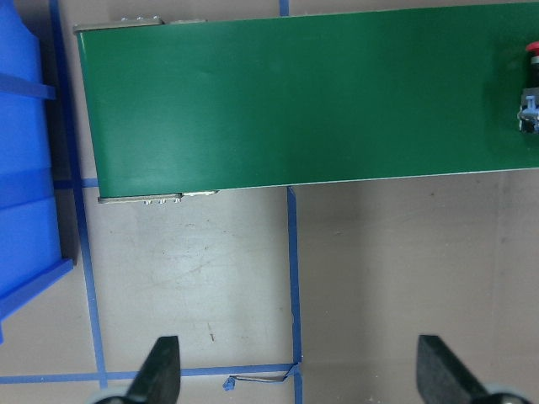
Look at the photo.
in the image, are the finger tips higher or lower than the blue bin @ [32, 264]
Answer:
lower
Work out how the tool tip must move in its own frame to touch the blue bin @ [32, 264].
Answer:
left 248 mm, down 26 mm and forward 220 mm
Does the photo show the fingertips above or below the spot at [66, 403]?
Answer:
above
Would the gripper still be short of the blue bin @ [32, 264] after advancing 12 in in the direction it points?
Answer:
no
